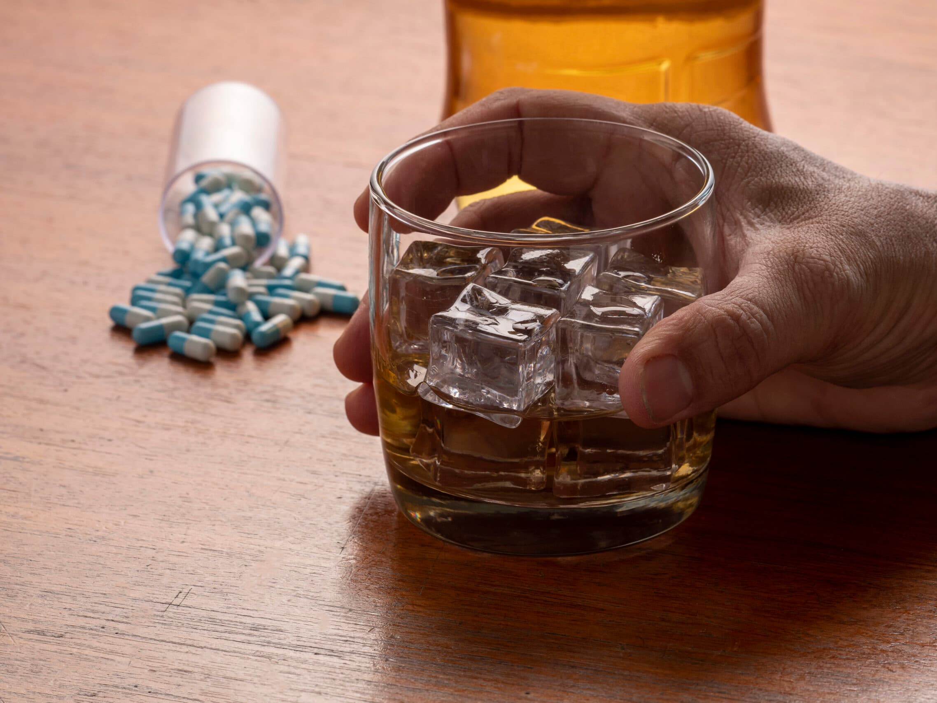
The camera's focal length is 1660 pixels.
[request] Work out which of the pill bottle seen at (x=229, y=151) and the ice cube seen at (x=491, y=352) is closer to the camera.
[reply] the ice cube
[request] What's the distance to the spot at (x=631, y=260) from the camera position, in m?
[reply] 0.386 metres
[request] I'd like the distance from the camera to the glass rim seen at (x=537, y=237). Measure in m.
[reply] 0.364 metres
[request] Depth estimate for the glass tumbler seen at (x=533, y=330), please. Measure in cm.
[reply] 38.2 centimetres
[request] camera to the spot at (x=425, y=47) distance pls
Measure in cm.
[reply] 81.4 centimetres
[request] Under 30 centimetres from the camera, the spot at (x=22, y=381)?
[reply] nope
